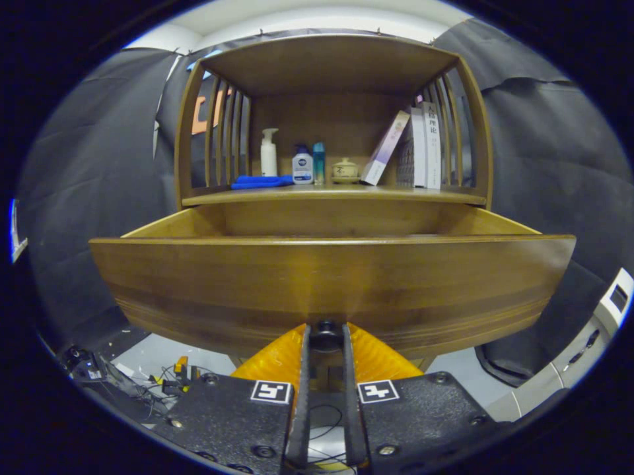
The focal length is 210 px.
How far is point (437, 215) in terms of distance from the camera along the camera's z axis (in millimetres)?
379

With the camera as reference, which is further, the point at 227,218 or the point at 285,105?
the point at 285,105

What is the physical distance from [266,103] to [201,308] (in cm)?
69.9

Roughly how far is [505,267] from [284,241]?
18.0 cm

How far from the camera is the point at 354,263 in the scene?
12.9 centimetres

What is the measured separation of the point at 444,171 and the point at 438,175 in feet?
0.069

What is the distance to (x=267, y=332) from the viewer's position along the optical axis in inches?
5.94

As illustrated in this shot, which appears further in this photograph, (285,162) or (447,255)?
(285,162)

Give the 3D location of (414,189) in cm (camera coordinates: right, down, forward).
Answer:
(19.6, -11.4, 38.9)

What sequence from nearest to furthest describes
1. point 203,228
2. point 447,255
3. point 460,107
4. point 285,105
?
point 447,255, point 203,228, point 285,105, point 460,107

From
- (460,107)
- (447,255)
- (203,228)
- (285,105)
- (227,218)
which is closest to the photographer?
(447,255)

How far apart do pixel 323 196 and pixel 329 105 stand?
1.539 feet

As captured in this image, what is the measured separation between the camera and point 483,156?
9.72 inches

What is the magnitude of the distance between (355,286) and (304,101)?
67.1 centimetres

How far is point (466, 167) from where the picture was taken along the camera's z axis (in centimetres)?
79.4

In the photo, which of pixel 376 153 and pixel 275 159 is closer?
pixel 376 153

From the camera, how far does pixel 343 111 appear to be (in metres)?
0.543

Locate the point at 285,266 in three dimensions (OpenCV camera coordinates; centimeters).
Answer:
(-2.0, 2.1, 13.2)

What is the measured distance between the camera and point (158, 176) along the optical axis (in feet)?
2.870

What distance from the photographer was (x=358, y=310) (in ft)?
0.459

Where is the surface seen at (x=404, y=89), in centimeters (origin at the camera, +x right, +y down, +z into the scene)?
(25.6, -52.0, 44.1)

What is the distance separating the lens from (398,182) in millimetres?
565

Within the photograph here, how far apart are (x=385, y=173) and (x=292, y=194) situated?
0.401 meters
